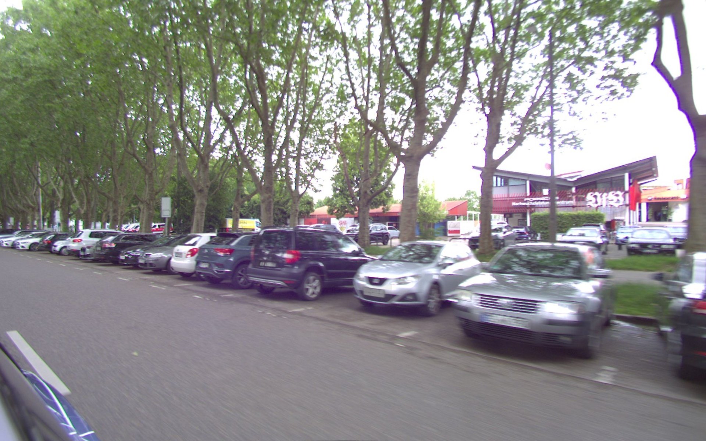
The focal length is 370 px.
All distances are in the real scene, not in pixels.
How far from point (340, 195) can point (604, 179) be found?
28214mm

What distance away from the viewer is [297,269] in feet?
26.1

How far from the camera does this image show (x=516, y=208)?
38.0 metres

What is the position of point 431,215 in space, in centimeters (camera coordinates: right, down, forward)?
(954, -45, 4167)

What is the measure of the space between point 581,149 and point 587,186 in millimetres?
17795

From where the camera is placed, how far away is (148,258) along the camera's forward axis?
12.9m

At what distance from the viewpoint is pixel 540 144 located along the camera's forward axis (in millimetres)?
21176

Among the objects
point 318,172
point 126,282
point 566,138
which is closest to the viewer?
point 126,282

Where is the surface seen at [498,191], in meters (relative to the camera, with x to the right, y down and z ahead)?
(16.24, -2.94, 39.50)

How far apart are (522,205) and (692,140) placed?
31.5 metres

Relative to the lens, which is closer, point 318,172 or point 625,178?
point 318,172

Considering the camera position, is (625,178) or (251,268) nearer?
(251,268)

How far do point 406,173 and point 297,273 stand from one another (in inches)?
212

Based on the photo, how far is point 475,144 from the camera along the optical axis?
2485cm

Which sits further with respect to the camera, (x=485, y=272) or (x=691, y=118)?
(x=691, y=118)

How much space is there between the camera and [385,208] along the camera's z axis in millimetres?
48874

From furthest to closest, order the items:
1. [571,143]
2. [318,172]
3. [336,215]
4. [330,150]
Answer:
[336,215], [318,172], [330,150], [571,143]

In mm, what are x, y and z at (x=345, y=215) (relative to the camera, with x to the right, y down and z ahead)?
(-335, -449, 50427)

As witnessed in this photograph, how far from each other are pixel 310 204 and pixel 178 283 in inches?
1886

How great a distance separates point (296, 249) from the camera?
8195mm

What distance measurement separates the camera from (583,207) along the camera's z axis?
1332 inches

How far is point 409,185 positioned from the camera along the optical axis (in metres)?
11.6

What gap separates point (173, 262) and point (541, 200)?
34.7 m
